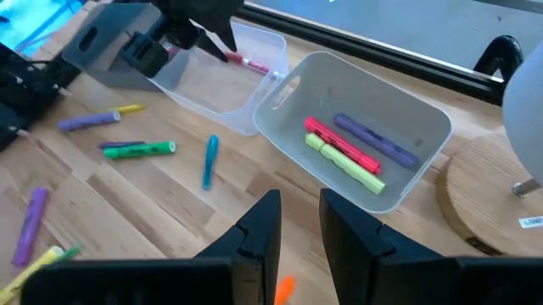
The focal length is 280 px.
Q1. Fill the blank with left or right so the sentence is incorrect for the camera view: 'The gripper is not to the ___ of the yellow-green marker near <165, 147>.'
1. left
2. right
A1. 2. right

Q2. If the gripper pushed the lavender marker near <405, 159> sideways away from itself, which way would the lavender marker near <405, 159> slide, left or right, from the camera's view?
1. left
2. right
A2. 2. right

Q3. If a person has spotted the yellow-green marker near <165, 147>, is looking rightward in the picture the right advice for finding the lavender marker near <405, 159>?
1. no
2. yes
A3. 2. yes

